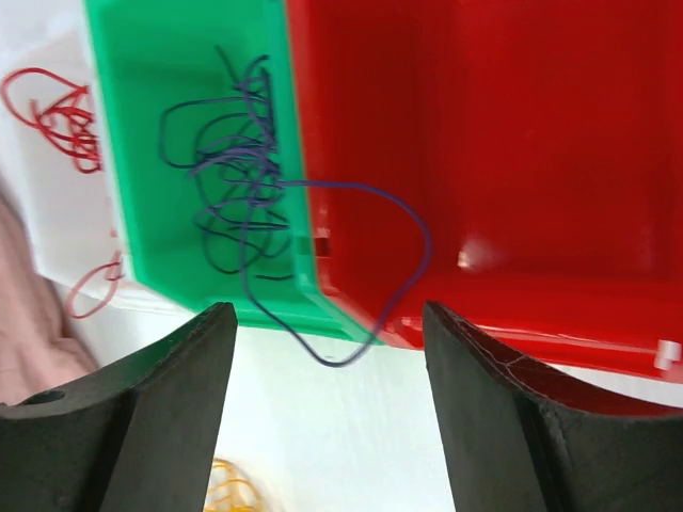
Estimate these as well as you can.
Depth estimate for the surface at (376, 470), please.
~0.277 metres.
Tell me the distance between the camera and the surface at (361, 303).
~0.177 metres.
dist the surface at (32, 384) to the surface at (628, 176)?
~0.614 metres.
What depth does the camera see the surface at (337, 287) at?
~0.167 metres.
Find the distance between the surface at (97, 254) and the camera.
~0.327 metres.
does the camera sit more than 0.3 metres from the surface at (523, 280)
Nope.
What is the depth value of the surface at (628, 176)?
~0.175 metres.
